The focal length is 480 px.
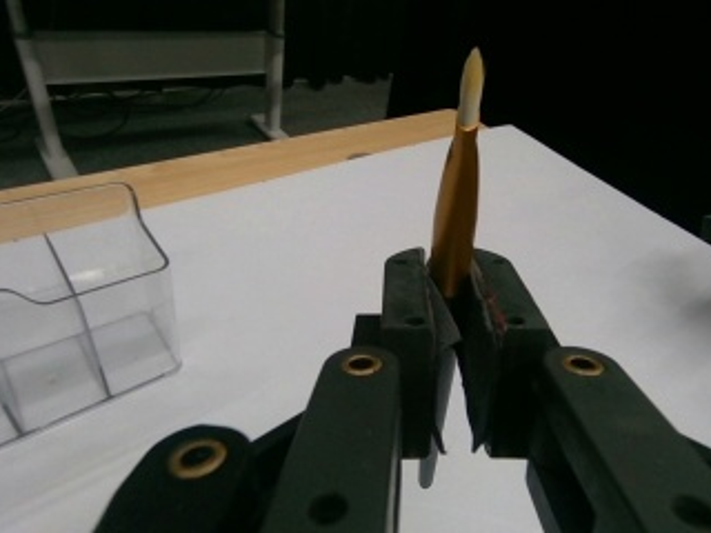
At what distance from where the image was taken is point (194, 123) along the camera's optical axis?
6.355 feet

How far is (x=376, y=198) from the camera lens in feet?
1.604

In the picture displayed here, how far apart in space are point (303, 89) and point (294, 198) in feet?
6.823

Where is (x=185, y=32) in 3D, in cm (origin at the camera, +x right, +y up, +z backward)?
(-55.8, 77.6, -163.9)

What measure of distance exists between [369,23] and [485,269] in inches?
101.50

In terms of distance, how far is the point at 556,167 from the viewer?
603 mm

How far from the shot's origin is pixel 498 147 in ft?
2.031

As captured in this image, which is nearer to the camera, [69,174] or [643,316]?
[643,316]

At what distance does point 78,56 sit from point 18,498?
157.1 cm

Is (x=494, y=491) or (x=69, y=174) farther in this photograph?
(x=69, y=174)

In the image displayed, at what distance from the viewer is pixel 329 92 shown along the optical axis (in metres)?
2.408

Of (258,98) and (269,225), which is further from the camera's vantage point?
(258,98)

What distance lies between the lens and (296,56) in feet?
7.482

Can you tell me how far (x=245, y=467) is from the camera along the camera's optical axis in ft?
0.187

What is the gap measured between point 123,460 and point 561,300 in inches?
13.61

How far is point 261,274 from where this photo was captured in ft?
1.258

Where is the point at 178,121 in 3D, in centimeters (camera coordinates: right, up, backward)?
(-67.8, 56.3, -192.5)

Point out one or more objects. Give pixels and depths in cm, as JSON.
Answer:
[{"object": "pencil", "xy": [458, 189], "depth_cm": 9.0}]
